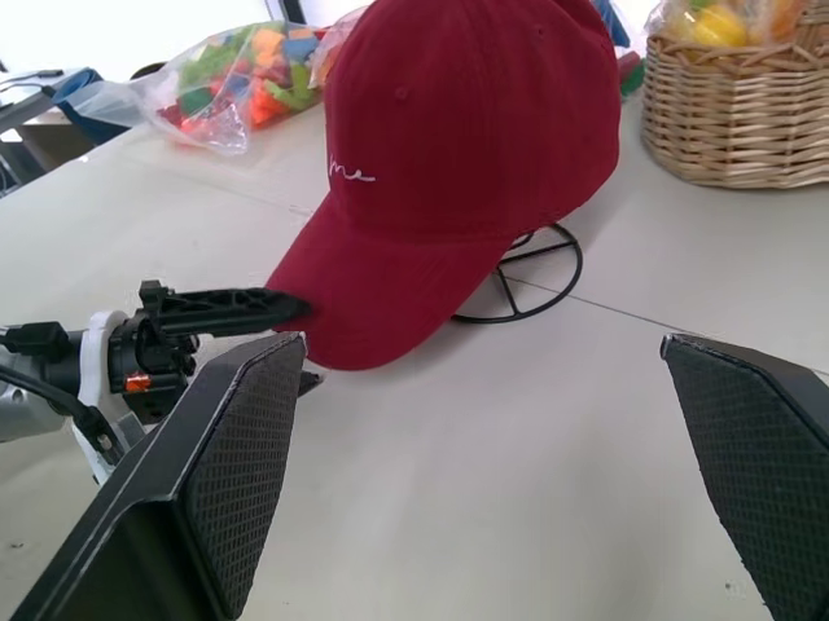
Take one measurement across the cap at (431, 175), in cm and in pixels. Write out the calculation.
True size ~ 13.6 cm
Endpoints: (328, 145), (563, 214)
Apparent size = sqrt((563 - 328)**2 + (214 - 145)**2) = 245 px
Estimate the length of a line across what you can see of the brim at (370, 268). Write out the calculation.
True size ~ 10.5 cm
Endpoints: (308, 221), (444, 323)
Apparent size = sqrt((444 - 308)**2 + (323 - 221)**2) = 170 px
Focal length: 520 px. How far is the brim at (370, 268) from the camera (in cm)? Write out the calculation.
Distance = focal length * true size / apparent size = 520 * 10.5 / 170 = 32.1 cm
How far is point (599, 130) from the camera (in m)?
0.291
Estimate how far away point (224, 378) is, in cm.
7.3
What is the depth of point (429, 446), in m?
0.293
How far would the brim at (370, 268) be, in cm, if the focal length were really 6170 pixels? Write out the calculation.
Distance = focal length * true size / apparent size = 6170 * 10.5 / 170 = 381.1 cm
